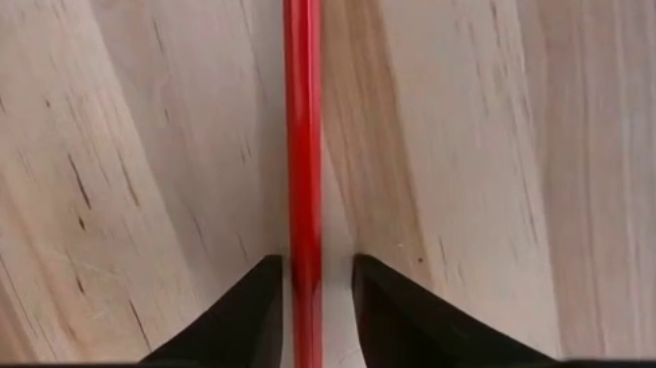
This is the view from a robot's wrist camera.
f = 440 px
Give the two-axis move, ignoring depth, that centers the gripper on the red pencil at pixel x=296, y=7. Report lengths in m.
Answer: Left 0.007 meters, then up 0.061 meters
